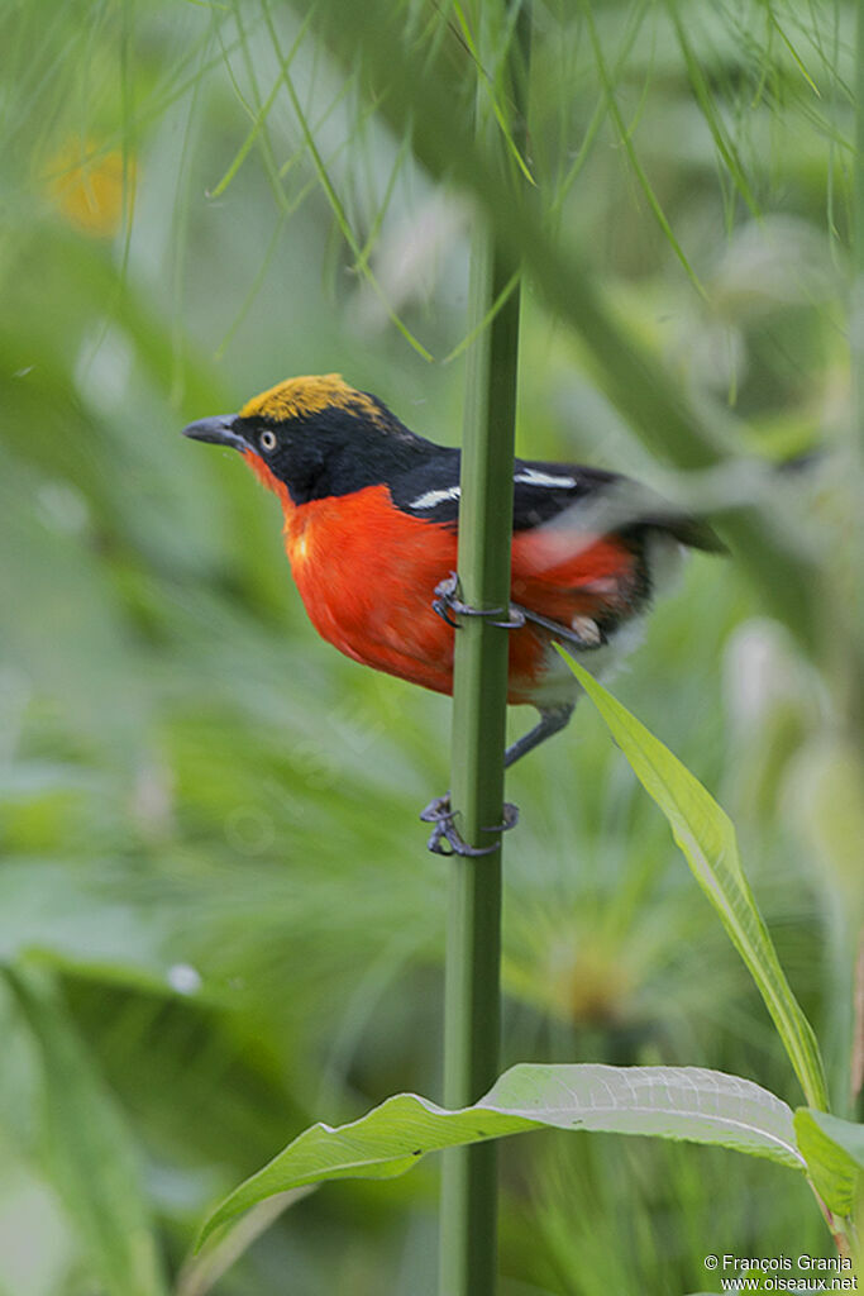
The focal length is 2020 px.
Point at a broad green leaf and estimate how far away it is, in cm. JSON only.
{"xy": [533, 1110], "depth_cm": 53.0}
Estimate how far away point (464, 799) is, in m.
0.542
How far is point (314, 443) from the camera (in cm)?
60.0
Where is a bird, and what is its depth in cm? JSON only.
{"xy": [413, 548], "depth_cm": 60.8}
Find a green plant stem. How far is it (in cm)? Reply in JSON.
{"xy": [476, 767], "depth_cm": 54.1}
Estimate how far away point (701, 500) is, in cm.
62.6
